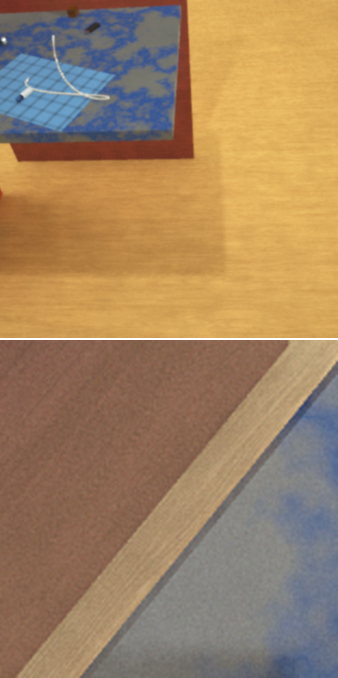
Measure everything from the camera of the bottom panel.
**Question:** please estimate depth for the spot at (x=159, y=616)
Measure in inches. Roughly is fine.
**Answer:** 8 in

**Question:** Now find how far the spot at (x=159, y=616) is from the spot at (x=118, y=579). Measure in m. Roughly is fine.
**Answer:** 0.81 m

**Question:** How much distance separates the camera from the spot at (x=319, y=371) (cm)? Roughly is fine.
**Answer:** 102 cm

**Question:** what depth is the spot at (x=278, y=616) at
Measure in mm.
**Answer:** 198 mm

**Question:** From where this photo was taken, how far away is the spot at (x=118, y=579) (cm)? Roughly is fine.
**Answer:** 101 cm

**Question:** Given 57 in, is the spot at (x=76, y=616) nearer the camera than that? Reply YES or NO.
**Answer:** YES

